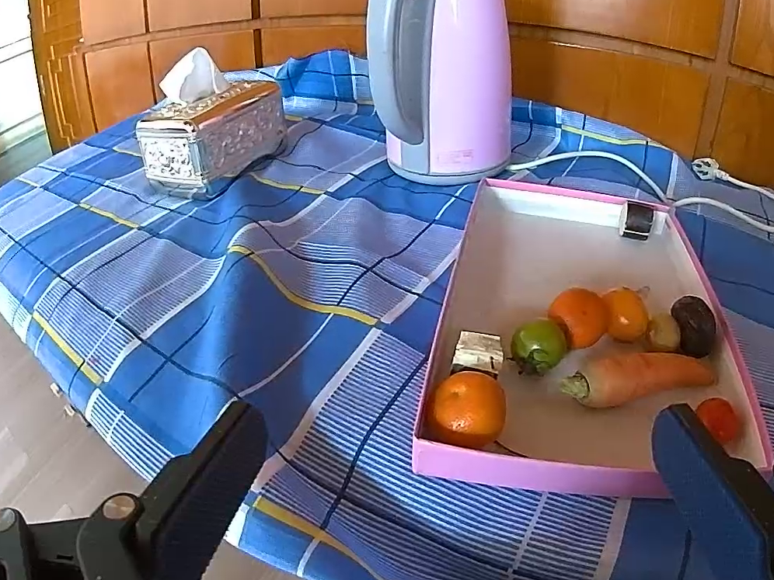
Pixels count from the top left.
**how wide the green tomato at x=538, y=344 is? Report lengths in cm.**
3.3 centimeters

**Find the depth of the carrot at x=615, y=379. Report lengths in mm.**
246 millimeters

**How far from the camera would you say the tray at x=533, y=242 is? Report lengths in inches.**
16.2 inches

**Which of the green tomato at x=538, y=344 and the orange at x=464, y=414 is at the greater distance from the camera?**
the green tomato

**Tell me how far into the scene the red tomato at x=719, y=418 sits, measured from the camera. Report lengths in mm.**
229 millimeters

